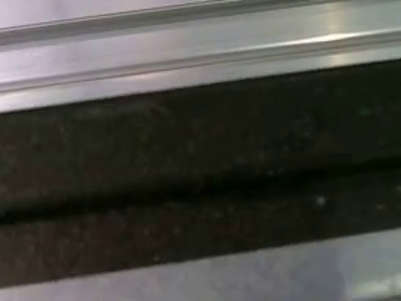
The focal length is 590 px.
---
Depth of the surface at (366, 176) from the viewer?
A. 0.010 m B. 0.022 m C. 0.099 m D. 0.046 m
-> D.
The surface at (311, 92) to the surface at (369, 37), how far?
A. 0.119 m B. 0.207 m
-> B.
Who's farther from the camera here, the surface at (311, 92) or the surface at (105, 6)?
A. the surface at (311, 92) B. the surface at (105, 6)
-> B.
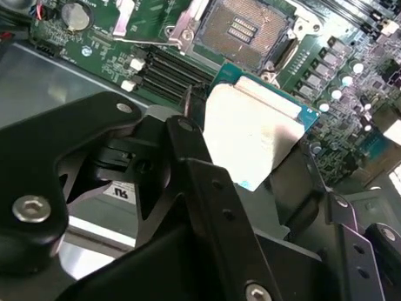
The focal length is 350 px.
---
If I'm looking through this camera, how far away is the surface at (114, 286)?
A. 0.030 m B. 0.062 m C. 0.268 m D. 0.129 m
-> B.
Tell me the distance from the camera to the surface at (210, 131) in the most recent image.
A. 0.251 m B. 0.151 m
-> B.
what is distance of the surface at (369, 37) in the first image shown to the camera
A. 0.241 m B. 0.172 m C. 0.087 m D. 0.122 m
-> A.
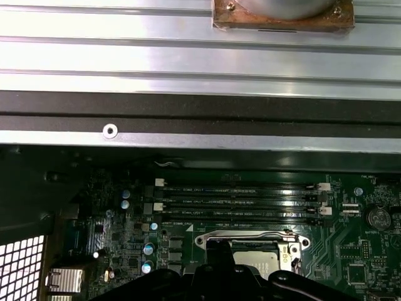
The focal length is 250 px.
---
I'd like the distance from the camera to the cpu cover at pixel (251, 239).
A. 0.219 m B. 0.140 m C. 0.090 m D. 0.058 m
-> A.
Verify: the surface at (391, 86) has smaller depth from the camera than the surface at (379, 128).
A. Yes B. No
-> B.
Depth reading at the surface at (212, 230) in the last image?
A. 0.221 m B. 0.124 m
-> A.
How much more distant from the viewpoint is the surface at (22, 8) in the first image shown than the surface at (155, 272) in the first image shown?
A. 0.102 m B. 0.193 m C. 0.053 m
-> B.
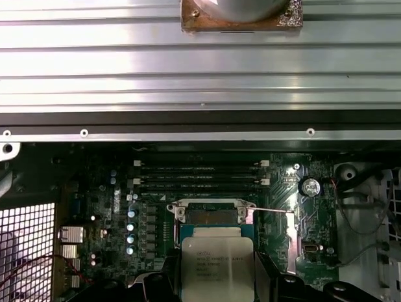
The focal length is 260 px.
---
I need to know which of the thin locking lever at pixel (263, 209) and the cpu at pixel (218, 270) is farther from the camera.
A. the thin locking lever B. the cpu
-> A.
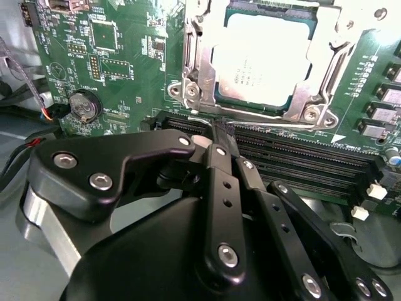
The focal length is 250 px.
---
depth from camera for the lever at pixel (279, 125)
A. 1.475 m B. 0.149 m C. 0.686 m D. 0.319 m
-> B.
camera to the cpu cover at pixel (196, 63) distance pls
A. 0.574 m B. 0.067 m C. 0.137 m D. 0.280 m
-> C.
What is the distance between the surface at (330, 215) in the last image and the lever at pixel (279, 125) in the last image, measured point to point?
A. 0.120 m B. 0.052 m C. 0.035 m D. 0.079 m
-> D.
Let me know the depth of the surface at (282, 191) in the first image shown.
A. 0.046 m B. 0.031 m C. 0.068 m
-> A.
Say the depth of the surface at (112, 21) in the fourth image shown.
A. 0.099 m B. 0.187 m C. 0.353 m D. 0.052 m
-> C.
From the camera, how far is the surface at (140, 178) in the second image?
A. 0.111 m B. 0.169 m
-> A.
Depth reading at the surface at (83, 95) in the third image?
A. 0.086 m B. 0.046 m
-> A.
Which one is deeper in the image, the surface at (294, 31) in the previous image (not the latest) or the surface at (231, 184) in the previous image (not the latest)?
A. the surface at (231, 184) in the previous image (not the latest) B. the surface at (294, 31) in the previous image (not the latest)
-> B.
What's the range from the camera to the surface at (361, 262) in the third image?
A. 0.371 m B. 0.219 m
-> B.
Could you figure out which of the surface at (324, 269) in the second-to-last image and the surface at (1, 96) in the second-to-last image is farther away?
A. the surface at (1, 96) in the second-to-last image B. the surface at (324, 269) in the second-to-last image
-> A.
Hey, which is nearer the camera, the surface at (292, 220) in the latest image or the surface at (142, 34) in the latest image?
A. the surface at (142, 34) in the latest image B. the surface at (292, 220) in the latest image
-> B.
